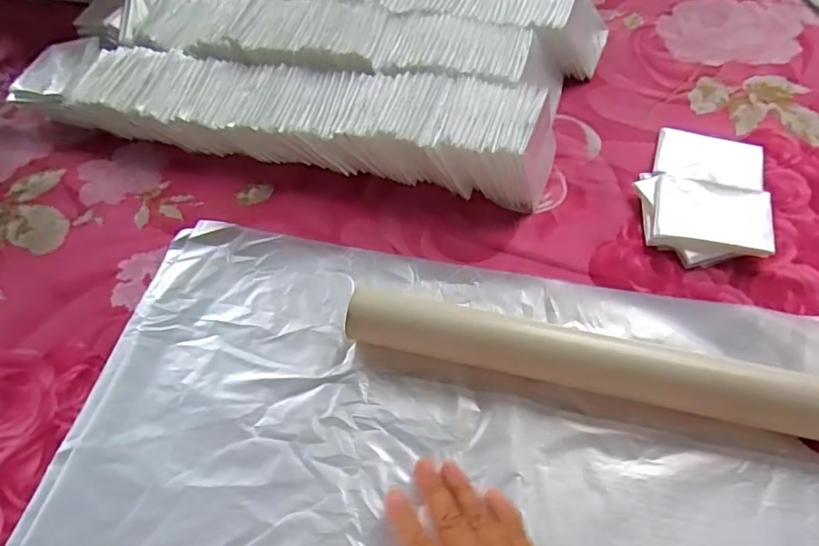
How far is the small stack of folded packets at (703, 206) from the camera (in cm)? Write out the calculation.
Edge pixels: (637, 196), (770, 196)
Physical size ≈ 10.9 cm
Apparent size = 770 - 637 = 133 px
Focal length ≈ 540 px
Distance = focal length * physical size / apparent size = 540 * 10.9 / 133 = 44.3 cm
